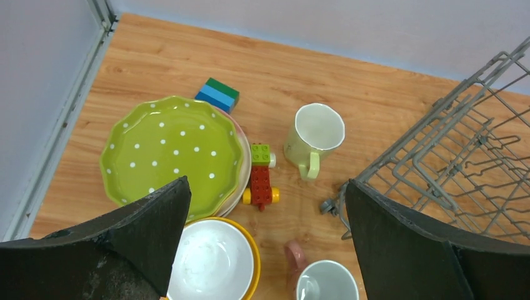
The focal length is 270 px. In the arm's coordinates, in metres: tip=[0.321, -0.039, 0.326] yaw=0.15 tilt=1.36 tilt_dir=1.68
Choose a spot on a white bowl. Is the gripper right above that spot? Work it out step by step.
White bowl: at (212, 272)
Where the gripper would land: (235, 244)
Error right in the image ≈ -0.027 m
Error up in the image ≈ -0.032 m
Image right, in the arm's axes = (cos(yaw), sin(yaw)) = (cos(0.15), sin(0.15)) = (0.989, 0.149)
Image up, in the arm's axes = (-sin(yaw), cos(yaw)) = (-0.149, 0.989)
Move = error right · image right + error up · image up = -0.027 · (0.989, 0.149) + (-0.032) · (-0.149, 0.989) = (-0.022, -0.036) m
New position = tip + move = (0.321, -0.039) + (-0.022, -0.036) = (0.299, -0.075) m
Length of the move = √((-0.022)² + (-0.036)²) = 0.042 m
Lined up (within 0.02 m)? 0.042 ≥ 0.02, so no
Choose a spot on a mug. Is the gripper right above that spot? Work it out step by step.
Mug: at (317, 131)
Where the gripper would land: (235, 244)
Error right in the image ≈ 0.132 m
Error up in the image ≈ 0.197 m
Image right, in the arm's axes = (cos(yaw), sin(yaw)) = (cos(0.15), sin(0.15)) = (0.989, 0.149)
Image up, in the arm's axes = (-sin(yaw), cos(yaw)) = (-0.149, 0.989)
Move = error right · image right + error up · image up = 0.132 · (0.989, 0.149) + 0.197 · (-0.149, 0.989) = (0.101, 0.215) m
New position = tip + move = (0.321, -0.039) + (0.101, 0.215) = (0.422, 0.176) m
Length of the move = √(0.101² + 0.215²) = 0.238 m
Lined up (within 0.02 m)? 0.238 ≥ 0.02, so no
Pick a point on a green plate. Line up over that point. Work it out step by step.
Green plate: at (174, 140)
Where the gripper would land: (235, 244)
Error right in the image ≈ -0.101 m
Error up in the image ≈ 0.146 m
Image right, in the arm's axes = (cos(yaw), sin(yaw)) = (cos(0.15), sin(0.15)) = (0.989, 0.149)
Image up, in the arm's axes = (-sin(yaw), cos(yaw)) = (-0.149, 0.989)
Move = error right · image right + error up · image up = -0.101 · (0.989, 0.149) + 0.146 · (-0.149, 0.989) = (-0.122, 0.129) m
New position = tip + move = (0.321, -0.039) + (-0.122, 0.129) = (0.199, 0.090) m
Length of the move = √((-0.122)² + 0.129²) = 0.178 m
Lined up before moving (within 0.02 m)? 0.178 ≥ 0.02, so no
